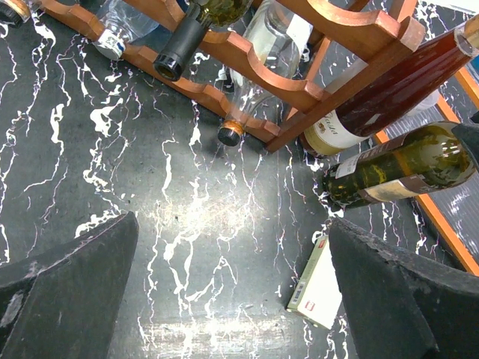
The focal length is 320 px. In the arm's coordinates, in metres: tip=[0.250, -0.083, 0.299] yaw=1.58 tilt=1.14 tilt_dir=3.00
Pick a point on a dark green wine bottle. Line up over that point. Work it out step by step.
Dark green wine bottle: pixel (200, 15)
Spot straight below the gripper: (163, 247)
Error right in the picture: about 0.007 m
Error up in the picture: about 0.218 m
Picture right, in the arm's axes = (cos(yaw), sin(yaw)) = (cos(1.58), sin(1.58)) = (-0.009, 1.000)
Picture up, in the arm's axes = (-sin(yaw), cos(yaw)) = (-1.000, -0.009)
Move = error right * picture right + error up * picture up = 0.007 * (-0.009, 1.000) + 0.218 * (-1.000, -0.009) = (-0.218, 0.005) m
Target = tip + move = (0.250, -0.083) + (-0.218, 0.005) = (0.032, -0.078) m
Length of the move = sqrt((-0.218)^2 + 0.005^2) = 0.218 m
Lined up before the move (within 0.02 m)? 0.218 >= 0.02, so no
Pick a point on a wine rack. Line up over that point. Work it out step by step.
Wine rack: pixel (381, 39)
Spot straight below the gripper: (163, 247)
Error right in the picture: about 0.132 m
Error up in the picture: about 0.152 m
Picture right, in the arm's axes = (cos(yaw), sin(yaw)) = (cos(1.58), sin(1.58)) = (-0.009, 1.000)
Picture up, in the arm's axes = (-sin(yaw), cos(yaw)) = (-1.000, -0.009)
Move = error right * picture right + error up * picture up = 0.132 * (-0.009, 1.000) + 0.152 * (-1.000, -0.009) = (-0.153, 0.131) m
Target = tip + move = (0.250, -0.083) + (-0.153, 0.131) = (0.097, 0.048) m
Length of the move = sqrt((-0.153)^2 + 0.131^2) = 0.201 m
Lined up before the move (within 0.02 m)? 0.201 >= 0.02, so no
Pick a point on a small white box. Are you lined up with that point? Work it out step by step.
Small white box: pixel (315, 301)
Spot straight below the gripper: (163, 247)
Error right in the picture: about 0.194 m
Error up in the picture: about -0.068 m
Picture right, in the arm's axes = (cos(yaw), sin(yaw)) = (cos(1.58), sin(1.58)) = (-0.009, 1.000)
Picture up, in the arm's axes = (-sin(yaw), cos(yaw)) = (-1.000, -0.009)
Move = error right * picture right + error up * picture up = 0.194 * (-0.009, 1.000) + (-0.068) * (-1.000, -0.009) = (0.066, 0.195) m
Target = tip + move = (0.250, -0.083) + (0.066, 0.195) = (0.316, 0.112) m
Length of the move = sqrt(0.066^2 + 0.195^2) = 0.206 m
Lined up (within 0.02 m)? 0.206 >= 0.02, so no
